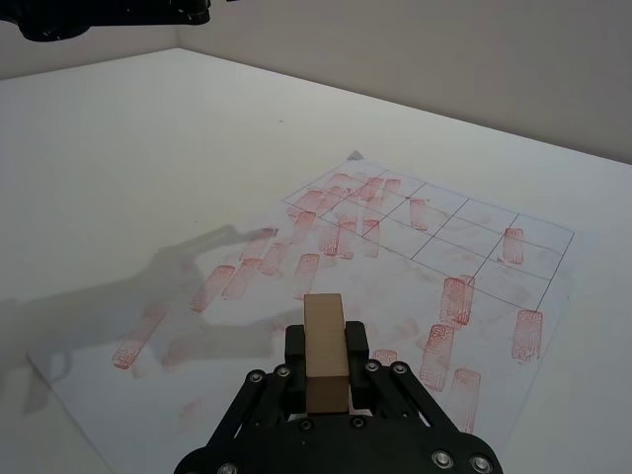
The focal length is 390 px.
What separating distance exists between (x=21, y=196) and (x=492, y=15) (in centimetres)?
45.8

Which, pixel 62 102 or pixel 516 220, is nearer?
pixel 516 220

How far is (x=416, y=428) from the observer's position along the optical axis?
0.107 meters

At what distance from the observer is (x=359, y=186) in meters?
0.330

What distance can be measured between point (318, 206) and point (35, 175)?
0.875 ft

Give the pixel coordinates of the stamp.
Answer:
(326, 348)

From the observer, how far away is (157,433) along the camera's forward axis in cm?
16.8

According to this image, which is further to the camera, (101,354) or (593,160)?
(593,160)

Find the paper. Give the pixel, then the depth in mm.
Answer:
(385, 238), 274 mm

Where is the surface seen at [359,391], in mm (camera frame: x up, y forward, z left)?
(-58, 144, -17)

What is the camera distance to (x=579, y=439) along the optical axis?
0.548 feet

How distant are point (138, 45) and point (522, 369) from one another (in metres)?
0.776

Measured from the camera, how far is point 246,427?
0.120 m

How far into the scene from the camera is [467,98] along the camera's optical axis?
426 mm

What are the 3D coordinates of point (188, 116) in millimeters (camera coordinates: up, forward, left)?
(145, 464, 151)

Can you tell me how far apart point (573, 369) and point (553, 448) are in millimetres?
46

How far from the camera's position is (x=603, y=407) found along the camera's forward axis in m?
0.177

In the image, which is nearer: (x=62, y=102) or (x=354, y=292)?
(x=354, y=292)

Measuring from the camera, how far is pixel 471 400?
18.2cm
